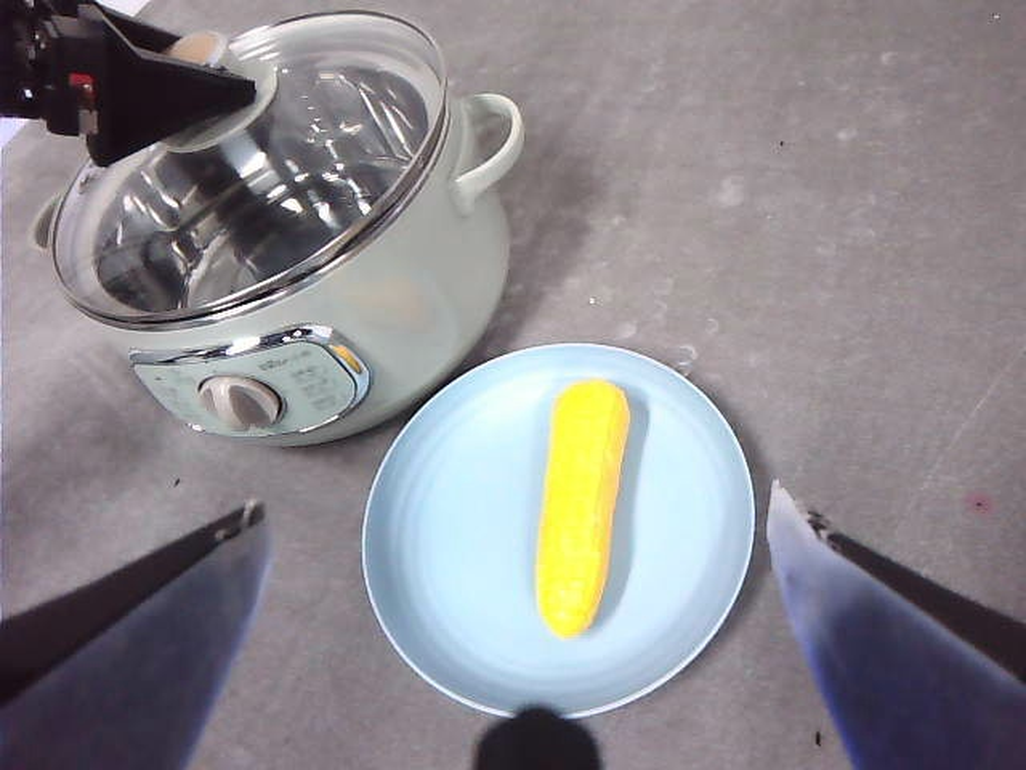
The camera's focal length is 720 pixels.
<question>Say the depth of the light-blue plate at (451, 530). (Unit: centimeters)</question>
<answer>I'd say 39.0cm.</answer>
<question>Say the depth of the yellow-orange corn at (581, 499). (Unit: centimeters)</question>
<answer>I'd say 35.1cm.</answer>
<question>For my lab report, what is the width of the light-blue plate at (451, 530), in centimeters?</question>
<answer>Around 19.7cm across.</answer>
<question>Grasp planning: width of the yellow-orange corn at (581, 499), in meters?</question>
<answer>I'd put it at 0.035m.</answer>
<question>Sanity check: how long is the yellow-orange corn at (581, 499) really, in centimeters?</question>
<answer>close to 13.1cm</answer>
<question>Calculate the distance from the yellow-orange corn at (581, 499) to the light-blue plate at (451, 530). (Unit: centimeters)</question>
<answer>I get 8.1cm.</answer>
